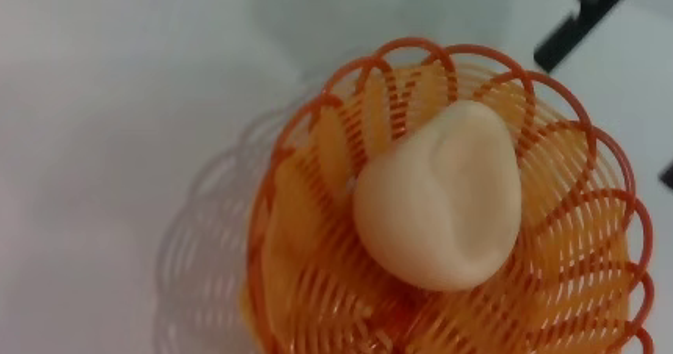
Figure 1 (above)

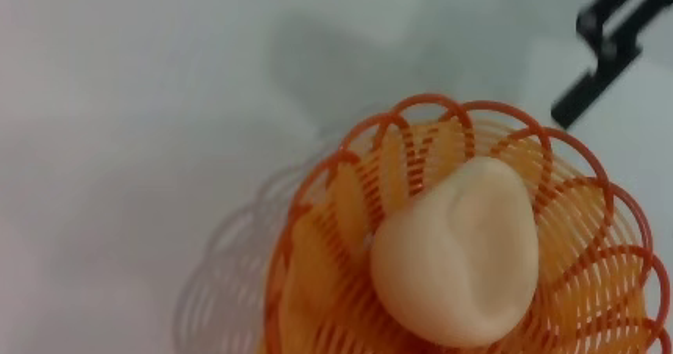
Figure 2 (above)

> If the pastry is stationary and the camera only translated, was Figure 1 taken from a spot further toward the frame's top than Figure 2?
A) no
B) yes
A)
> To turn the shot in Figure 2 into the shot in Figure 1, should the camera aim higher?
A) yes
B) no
B)
